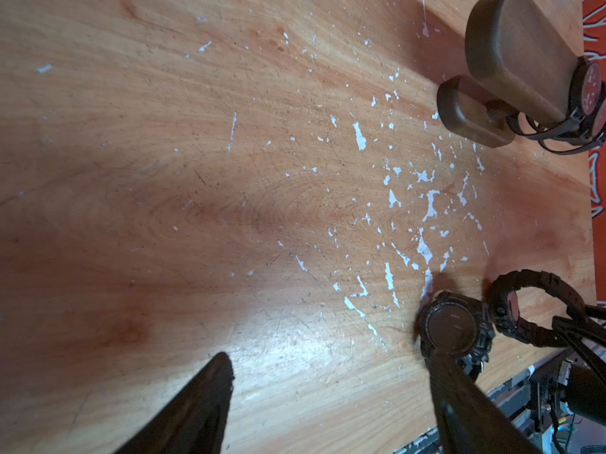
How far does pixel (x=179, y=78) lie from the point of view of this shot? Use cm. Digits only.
13.3
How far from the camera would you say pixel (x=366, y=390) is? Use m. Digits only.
0.184
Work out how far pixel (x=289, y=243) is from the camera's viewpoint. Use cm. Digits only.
15.8
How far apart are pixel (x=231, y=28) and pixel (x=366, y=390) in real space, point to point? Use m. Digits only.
0.235
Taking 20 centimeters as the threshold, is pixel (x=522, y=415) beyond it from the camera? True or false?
True.
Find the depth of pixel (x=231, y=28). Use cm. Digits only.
14.5
